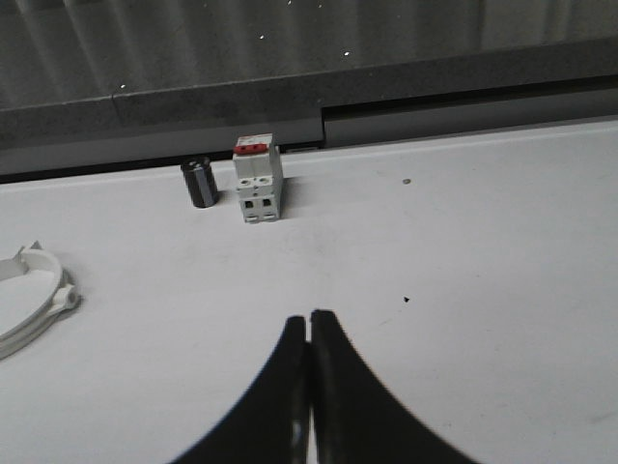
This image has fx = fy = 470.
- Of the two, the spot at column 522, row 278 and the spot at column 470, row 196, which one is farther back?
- The spot at column 470, row 196 is the more distant one.
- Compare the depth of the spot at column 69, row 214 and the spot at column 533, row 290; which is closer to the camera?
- The nearer one is the spot at column 533, row 290.
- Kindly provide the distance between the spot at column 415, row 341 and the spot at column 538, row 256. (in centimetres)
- Close to 13.3 centimetres.
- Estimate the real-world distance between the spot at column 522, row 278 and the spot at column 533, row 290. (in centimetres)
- Looks like 1.3 centimetres.
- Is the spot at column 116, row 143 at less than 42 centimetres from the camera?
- No.
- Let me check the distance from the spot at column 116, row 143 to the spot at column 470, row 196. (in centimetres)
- That's roughly 41.5 centimetres.
